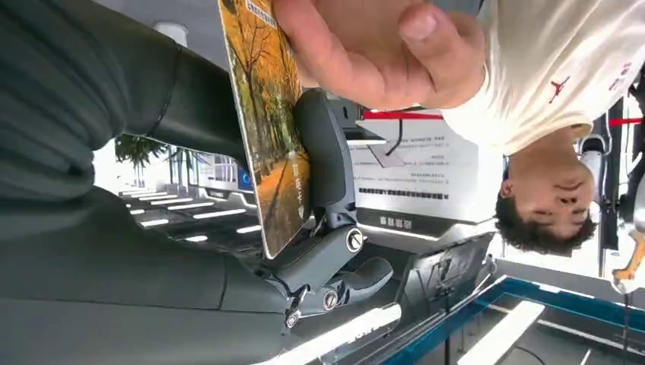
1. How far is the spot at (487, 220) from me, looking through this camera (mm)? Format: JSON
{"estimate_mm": 3582}
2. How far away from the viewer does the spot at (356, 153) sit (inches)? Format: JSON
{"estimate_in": 158.3}
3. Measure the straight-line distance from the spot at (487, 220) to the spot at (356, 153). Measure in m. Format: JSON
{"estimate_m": 1.644}
